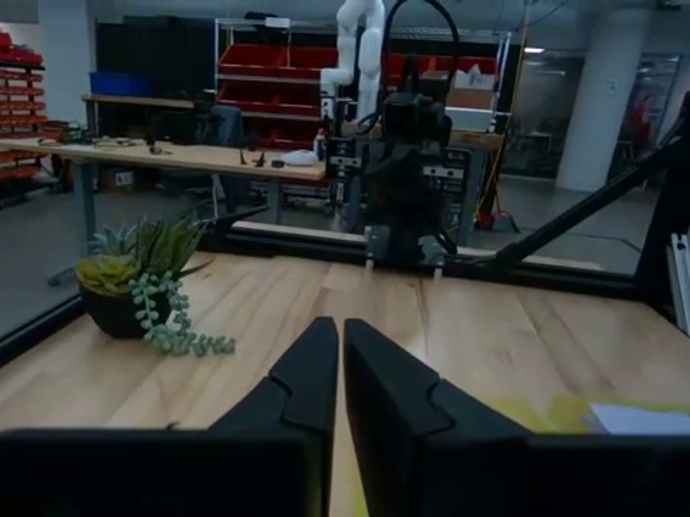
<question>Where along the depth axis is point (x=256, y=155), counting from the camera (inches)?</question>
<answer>95.2 in</answer>
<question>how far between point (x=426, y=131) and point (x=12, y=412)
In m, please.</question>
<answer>0.518 m</answer>
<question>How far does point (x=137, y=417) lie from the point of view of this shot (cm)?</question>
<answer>35.6 cm</answer>
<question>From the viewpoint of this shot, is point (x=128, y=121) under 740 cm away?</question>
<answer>Yes</answer>
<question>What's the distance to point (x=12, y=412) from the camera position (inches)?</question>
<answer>13.5 in</answer>
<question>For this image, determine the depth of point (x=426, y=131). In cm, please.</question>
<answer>58.7 cm</answer>
